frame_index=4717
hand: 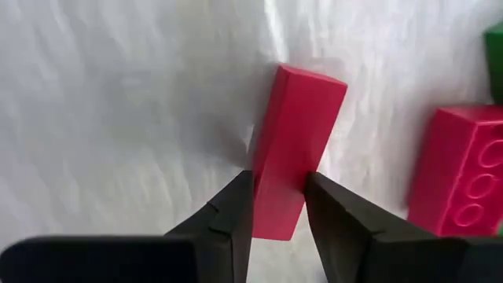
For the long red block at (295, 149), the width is 27 mm.
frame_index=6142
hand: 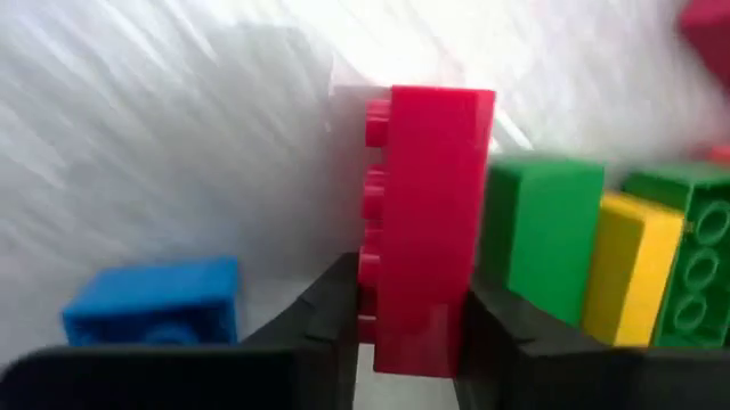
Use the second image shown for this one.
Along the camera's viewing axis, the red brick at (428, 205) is 76 mm out.
